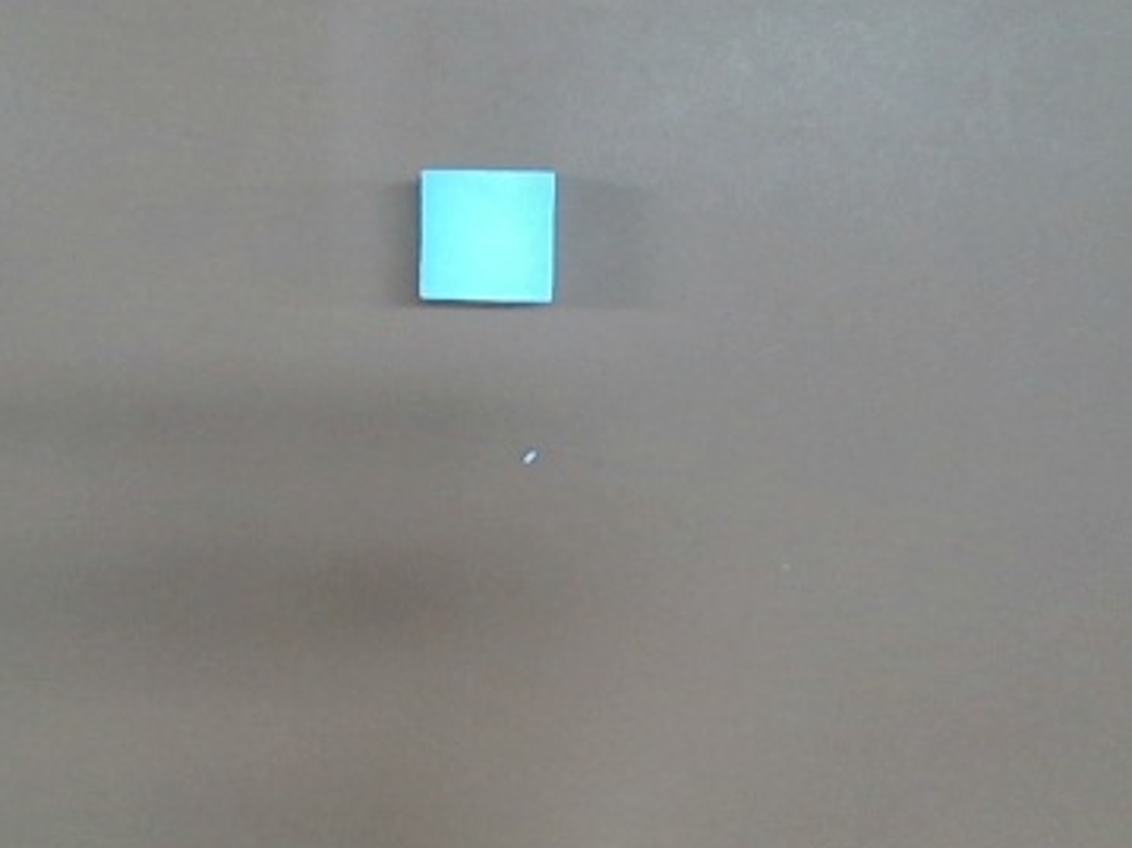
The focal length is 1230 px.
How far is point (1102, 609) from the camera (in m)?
0.641
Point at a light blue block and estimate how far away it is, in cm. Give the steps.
Position in the image: (484, 219)
Edge pixels: (420, 236), (553, 236)
Span in pixels = 553 − 420 = 133 px
Physical span ≈ 6.0 cm
Distance = focal length × physical span / span in pixels = 1230 × 6.0 / 133 = 55.5 cm
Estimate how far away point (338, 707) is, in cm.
66.2
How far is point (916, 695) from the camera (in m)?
0.653
